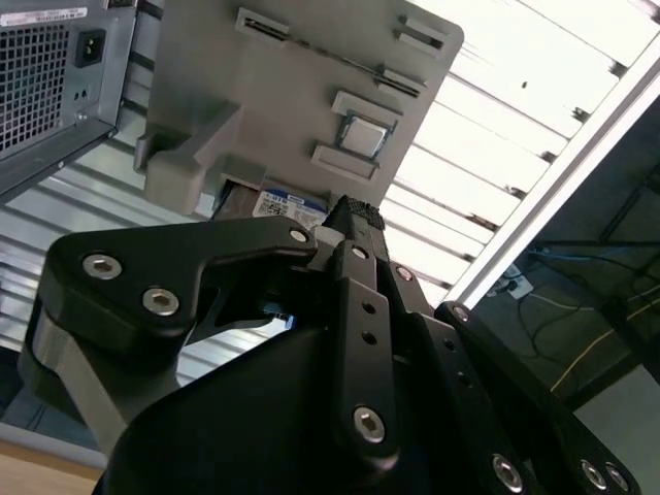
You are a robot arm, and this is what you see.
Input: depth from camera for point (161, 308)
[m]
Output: 0.073 m
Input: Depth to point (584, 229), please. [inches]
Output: 50.7 in
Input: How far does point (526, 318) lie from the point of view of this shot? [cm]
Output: 150.7 cm
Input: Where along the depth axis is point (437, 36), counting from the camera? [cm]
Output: 28.4 cm
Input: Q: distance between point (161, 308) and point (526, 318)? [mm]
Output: 1647 mm
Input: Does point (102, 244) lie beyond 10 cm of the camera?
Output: no
